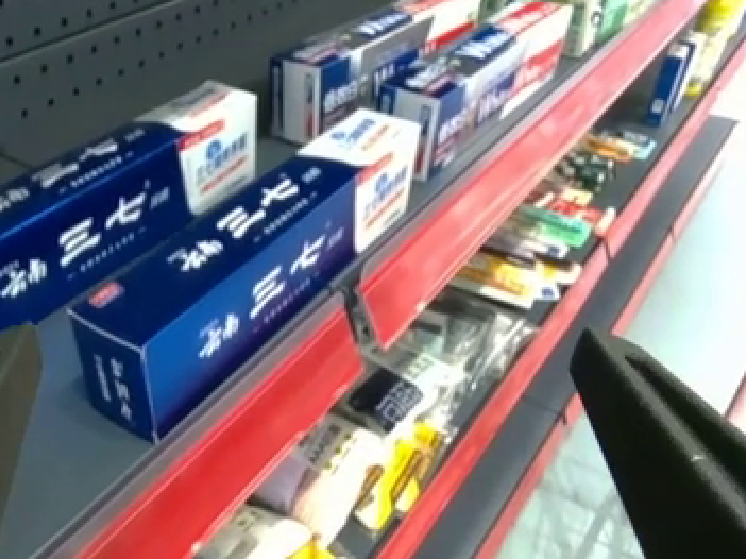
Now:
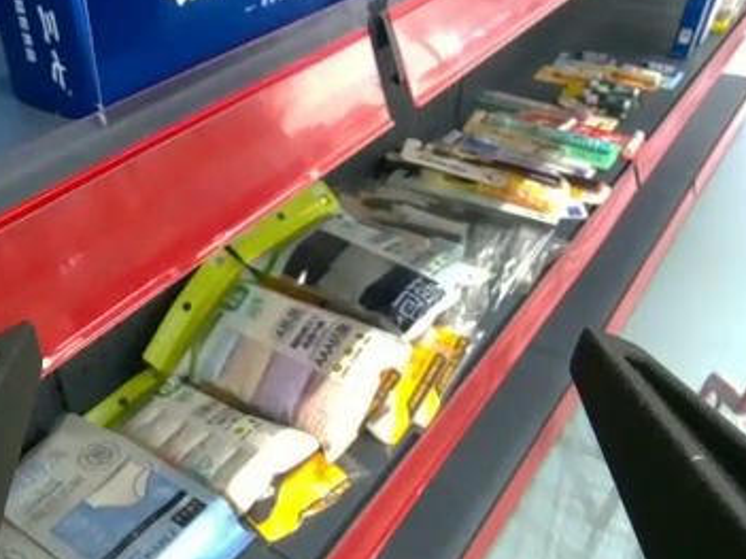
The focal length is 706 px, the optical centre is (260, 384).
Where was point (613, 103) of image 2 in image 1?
[588, 176]
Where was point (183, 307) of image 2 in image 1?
hidden
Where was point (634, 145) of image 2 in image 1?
[605, 223]
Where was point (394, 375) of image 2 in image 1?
[378, 470]
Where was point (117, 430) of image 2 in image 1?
hidden
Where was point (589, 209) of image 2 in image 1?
[561, 289]
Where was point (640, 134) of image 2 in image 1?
[612, 211]
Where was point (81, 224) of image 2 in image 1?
[143, 526]
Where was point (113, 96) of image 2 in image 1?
[163, 427]
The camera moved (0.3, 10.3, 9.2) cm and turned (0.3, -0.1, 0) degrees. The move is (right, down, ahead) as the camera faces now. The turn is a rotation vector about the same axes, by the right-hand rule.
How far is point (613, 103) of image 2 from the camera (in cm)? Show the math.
Same point in image 1: (588, 176)
Lens distortion: small
Without the rotation = (588, 176) rotated by (-0.3, 0.1, 0) degrees = (589, 180)
Parallax in y = 180 − 103 = 77 px
Pixels from centre = 180 − 384 = -204 px
Depth = (focal length × move down − pixels from centre × move ahead) / parallax = (706 × 10.3 − (-204) × 9.2) / 77 = (7271.8 − (-1876.8)) / 77 = 9148.6 / 77 = 118.8 cm
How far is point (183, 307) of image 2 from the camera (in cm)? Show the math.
Same point in image 1: hidden, so can't triangulate
Estimated depth ≈ 74.0 cm
